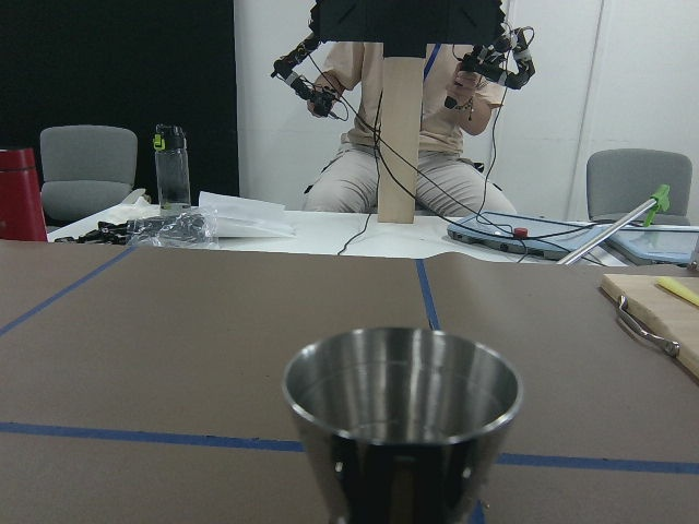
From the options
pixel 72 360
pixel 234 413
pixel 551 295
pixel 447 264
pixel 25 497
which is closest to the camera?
pixel 25 497

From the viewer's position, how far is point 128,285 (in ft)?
1.91

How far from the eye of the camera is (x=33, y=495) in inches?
11.20

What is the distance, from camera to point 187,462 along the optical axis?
0.31 meters

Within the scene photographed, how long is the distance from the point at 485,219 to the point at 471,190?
300 mm

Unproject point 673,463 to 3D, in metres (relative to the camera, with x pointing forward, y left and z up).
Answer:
(0.323, -0.207, -0.127)

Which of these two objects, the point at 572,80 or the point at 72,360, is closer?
the point at 72,360

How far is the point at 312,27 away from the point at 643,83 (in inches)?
77.54

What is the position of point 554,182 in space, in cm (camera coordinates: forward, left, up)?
(258.5, -103.9, 41.8)

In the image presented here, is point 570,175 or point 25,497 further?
point 570,175

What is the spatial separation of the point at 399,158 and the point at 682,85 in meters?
1.98

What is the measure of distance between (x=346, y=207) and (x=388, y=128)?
294 mm

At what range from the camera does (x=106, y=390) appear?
0.38 m

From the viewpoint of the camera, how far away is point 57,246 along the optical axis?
2.350 ft

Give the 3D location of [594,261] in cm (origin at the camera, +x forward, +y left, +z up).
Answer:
(100.4, -48.4, 0.7)

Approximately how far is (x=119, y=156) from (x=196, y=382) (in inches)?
86.56

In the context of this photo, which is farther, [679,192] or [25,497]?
[679,192]

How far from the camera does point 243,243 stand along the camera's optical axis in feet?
3.56

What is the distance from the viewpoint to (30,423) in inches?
13.59

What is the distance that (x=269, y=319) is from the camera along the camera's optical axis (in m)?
0.51

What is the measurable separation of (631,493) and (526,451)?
0.203ft

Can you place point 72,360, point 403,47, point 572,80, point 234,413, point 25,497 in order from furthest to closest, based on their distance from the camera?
point 572,80, point 403,47, point 72,360, point 234,413, point 25,497

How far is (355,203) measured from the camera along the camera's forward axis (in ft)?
4.80
